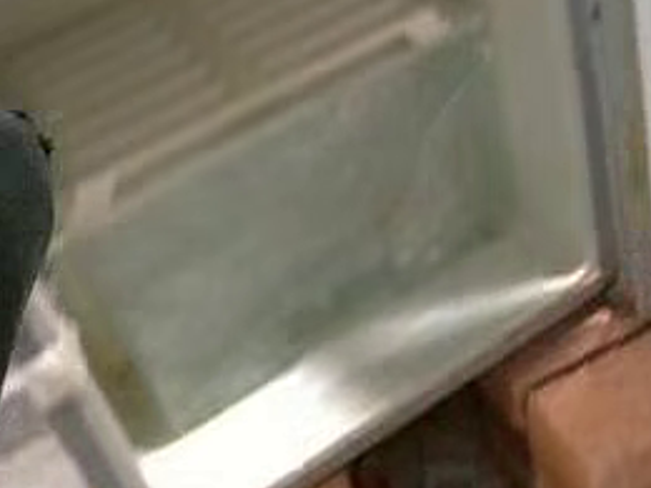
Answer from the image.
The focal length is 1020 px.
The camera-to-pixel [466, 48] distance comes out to 796 millimetres.
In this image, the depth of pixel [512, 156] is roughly 872 millimetres.
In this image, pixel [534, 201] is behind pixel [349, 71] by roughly 133 millimetres.
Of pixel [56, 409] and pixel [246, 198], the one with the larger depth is pixel [246, 198].
